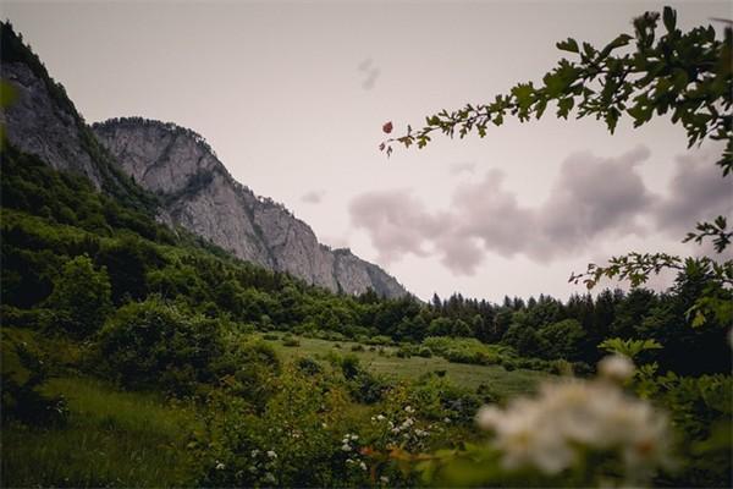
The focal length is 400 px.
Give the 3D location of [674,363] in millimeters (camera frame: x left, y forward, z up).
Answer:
(-22773, 29375, -8794)

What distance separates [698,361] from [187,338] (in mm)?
33826

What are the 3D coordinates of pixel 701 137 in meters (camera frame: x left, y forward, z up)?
(-1.70, 2.02, 0.54)

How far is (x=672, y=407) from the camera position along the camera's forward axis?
198 centimetres

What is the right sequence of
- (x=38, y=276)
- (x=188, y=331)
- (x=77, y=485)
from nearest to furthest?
1. (x=77, y=485)
2. (x=188, y=331)
3. (x=38, y=276)

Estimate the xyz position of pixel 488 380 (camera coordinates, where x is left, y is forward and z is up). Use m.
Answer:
(-7.44, 24.34, -8.33)

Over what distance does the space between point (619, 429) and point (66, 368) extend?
558 inches

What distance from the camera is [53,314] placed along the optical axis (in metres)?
16.1

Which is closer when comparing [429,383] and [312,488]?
[312,488]

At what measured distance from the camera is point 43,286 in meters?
22.8

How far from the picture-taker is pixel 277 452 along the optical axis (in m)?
6.13

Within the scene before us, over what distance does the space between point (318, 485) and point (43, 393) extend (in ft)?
16.9

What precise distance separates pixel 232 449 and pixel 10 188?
57181mm

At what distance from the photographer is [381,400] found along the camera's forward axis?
1650 centimetres

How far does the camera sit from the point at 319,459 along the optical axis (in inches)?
258

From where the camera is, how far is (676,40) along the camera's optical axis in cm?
192

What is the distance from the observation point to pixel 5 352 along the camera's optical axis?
571 cm

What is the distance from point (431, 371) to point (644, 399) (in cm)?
2489

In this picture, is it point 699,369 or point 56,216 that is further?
point 56,216

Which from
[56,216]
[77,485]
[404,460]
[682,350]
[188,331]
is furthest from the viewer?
[56,216]

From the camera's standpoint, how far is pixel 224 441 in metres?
6.11

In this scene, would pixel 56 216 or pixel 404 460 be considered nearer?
pixel 404 460

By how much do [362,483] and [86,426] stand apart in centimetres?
486
